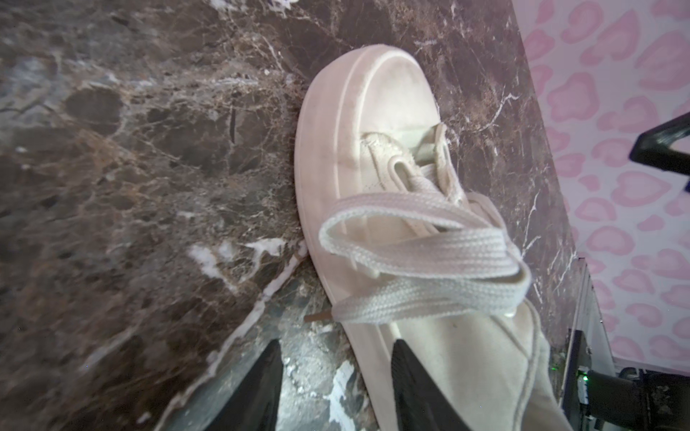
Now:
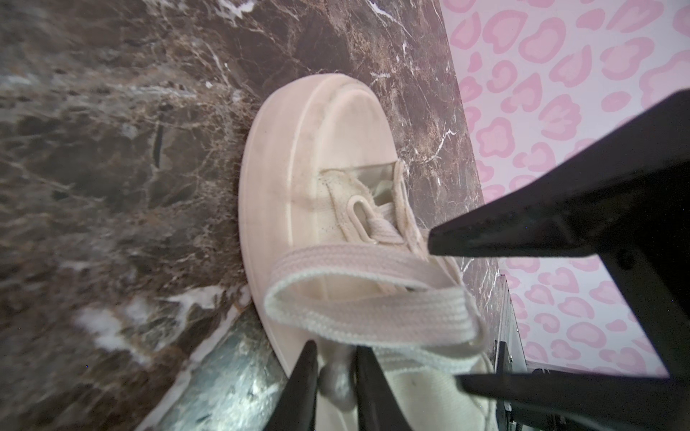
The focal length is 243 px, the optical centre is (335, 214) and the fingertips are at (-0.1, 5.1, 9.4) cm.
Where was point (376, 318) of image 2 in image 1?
[414, 255]
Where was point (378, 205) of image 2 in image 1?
[419, 166]
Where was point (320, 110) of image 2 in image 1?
[361, 79]
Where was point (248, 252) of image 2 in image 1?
[303, 210]
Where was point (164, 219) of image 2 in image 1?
[240, 184]
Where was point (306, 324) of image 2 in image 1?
[353, 255]
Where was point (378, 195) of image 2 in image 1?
[420, 157]
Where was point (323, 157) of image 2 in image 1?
[365, 121]
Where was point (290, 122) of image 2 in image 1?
[335, 94]
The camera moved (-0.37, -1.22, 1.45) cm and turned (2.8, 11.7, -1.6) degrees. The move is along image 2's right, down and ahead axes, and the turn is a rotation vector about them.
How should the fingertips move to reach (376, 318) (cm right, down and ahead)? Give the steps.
In image 1: (414, 255)
Lens distortion: small, but non-square pixels can throw off triangulation
Depth by eye ≈ 7.6 cm
Right of the camera ≈ 1.3 cm
Down from the camera ≈ 3.0 cm
From the fingertips = (right, down, depth) − fingertips = (1.3, 3.0, 7.6) − (-0.1, 5.1, 9.4) = (1.4, -2.1, -1.8) cm
Would closing now pinch that exact spot? no
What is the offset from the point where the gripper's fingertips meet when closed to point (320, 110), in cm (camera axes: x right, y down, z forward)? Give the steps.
In image 1: (361, 79)
Lens distortion: small, but non-square pixels can throw off triangulation
Depth by eye ≈ 10.4 cm
Right of the camera ≈ -0.6 cm
Down from the camera ≈ -4.2 cm
From the fingertips = (right, down, depth) − fingertips = (-0.6, -4.2, 10.4) − (-0.1, 5.1, 9.4) = (-0.5, -9.3, 1.0) cm
Would closing now pinch that exact spot? no
